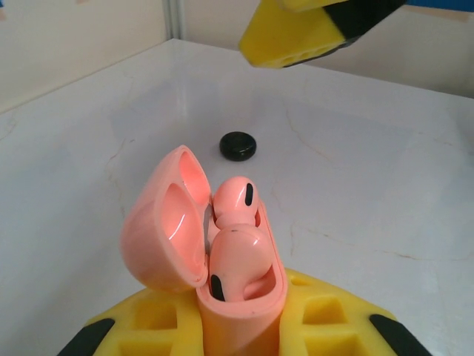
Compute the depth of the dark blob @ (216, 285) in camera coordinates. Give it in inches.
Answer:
2.6 inches
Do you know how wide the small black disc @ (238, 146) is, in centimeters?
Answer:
4.7 centimeters
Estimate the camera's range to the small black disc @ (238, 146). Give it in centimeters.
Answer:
37.2 centimeters
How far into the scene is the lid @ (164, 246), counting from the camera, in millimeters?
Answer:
57 millimeters
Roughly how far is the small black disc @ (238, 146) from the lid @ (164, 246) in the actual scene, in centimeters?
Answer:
32.0 centimeters
